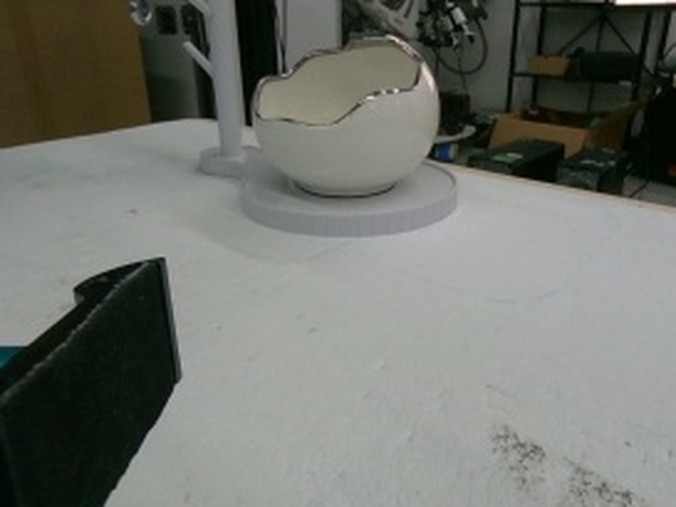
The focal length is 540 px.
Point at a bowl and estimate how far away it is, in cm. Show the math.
Pixel: (382, 110)
Edge pixels: (263, 148), (438, 94)
Size in the image = √((438 − 263)² + (148 − 94)²) = 183 px
Real size ≈ 12.5 cm
Distance = focal length × real size / size in the image = 540 × 12.5 / 183 = 36.9 cm
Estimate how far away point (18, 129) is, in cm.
179.9
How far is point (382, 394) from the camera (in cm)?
20.9
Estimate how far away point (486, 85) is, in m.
3.524
